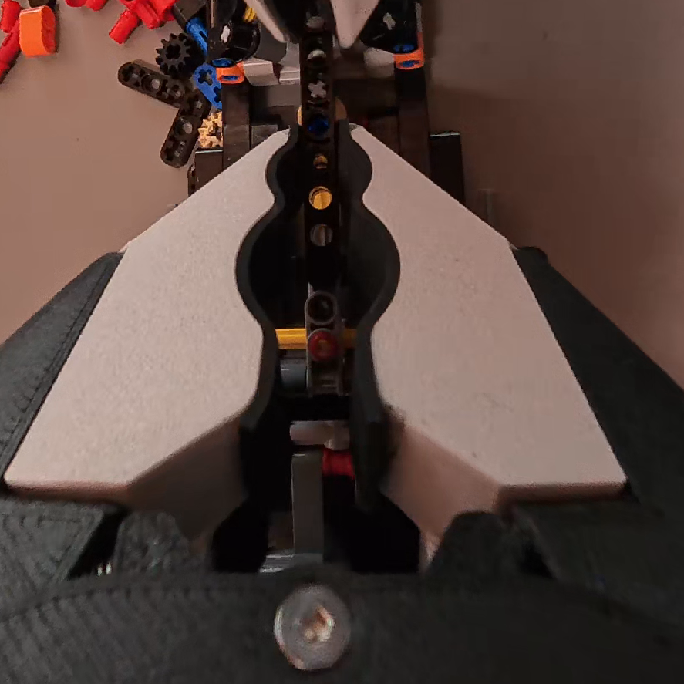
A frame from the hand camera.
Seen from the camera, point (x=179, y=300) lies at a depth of 3 inches.
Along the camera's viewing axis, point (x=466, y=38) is 6 inches out.
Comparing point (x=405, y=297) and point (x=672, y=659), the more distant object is point (x=405, y=297).
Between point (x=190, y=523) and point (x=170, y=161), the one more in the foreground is point (x=190, y=523).
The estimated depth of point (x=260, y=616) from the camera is 2 inches.
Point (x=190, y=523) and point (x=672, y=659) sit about 2 inches from each other.
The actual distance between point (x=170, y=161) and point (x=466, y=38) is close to 4 inches.
